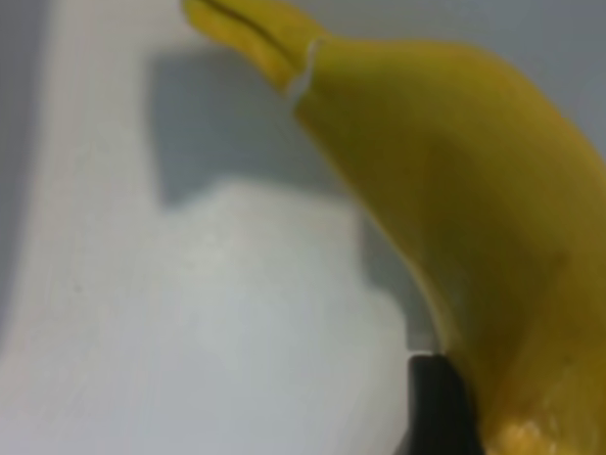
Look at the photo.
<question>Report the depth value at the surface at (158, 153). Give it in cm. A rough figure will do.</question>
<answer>Approx. 13 cm.</answer>
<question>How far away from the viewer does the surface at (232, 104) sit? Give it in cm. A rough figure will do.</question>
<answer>Approx. 13 cm.</answer>
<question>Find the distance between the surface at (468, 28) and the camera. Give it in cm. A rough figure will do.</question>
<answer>Approx. 13 cm.</answer>
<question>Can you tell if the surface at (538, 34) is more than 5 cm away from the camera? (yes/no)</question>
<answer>Yes.</answer>
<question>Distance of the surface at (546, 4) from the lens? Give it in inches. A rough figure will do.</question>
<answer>Approx. 5 in.</answer>
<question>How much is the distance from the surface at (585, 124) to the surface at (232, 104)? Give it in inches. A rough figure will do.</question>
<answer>Approx. 4 in.</answer>
